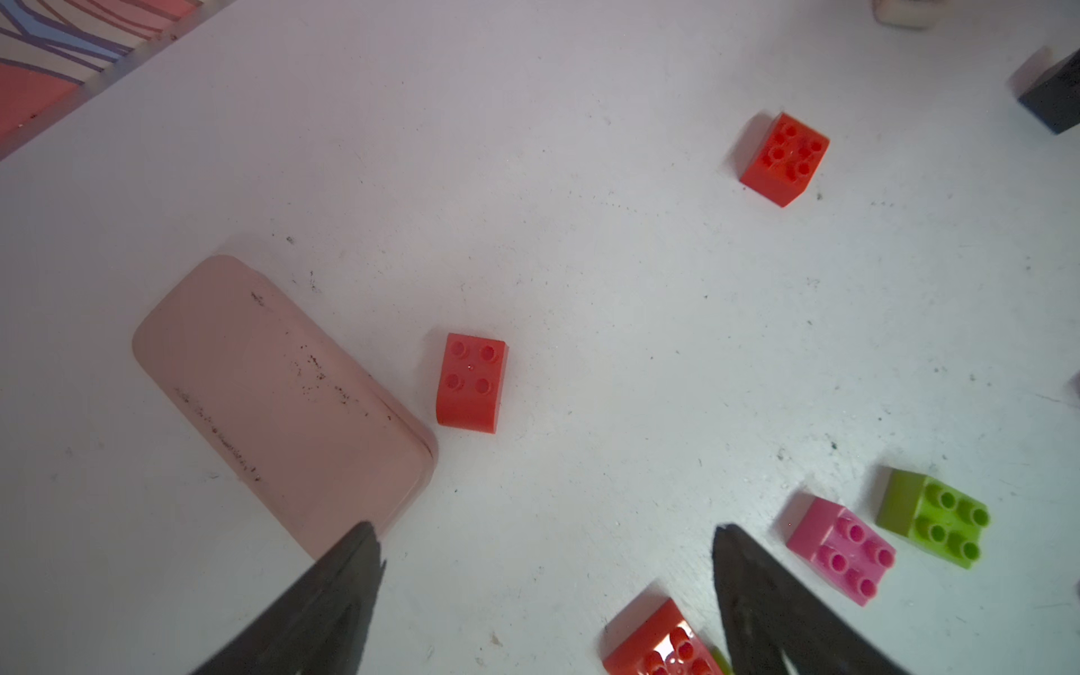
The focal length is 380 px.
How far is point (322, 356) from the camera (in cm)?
19.0
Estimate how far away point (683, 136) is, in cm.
24.1
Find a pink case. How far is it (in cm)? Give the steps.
Location: (280, 403)
Edges: (169, 292), (397, 519)
Span in pixels = √((397 - 169)² + (519 - 292)²) = 322 px
Real span ≈ 16.0 cm
Distance from the camera = focal length · real span / span in pixels = 380 · 16.0 / 322 = 18.9 cm
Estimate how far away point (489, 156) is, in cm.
24.1
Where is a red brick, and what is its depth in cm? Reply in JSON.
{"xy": [473, 383], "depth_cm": 19.8}
